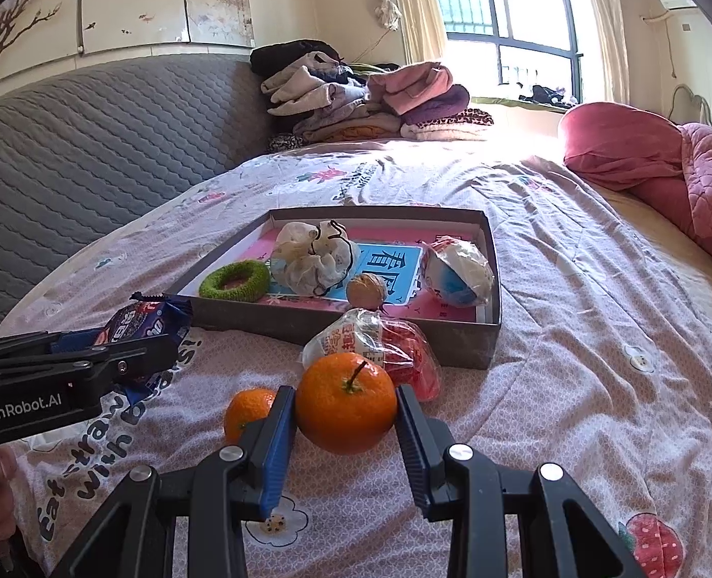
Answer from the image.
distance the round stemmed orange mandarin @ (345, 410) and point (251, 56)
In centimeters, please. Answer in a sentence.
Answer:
They're about 171.4 cm apart.
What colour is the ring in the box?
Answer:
The ring is green.
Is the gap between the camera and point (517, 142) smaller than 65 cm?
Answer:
No
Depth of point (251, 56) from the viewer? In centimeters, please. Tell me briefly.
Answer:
Roughly 117.8 cm from the viewpoint.
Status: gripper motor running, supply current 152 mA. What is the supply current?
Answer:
The supply current is 152 mA.
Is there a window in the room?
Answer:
Yes, there is a window at the back of the room.
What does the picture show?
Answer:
A black gripper holds an orange fruit over a bed, with a shallow box of small items, wrapped snacks and a pile of folded fabrics behind it.
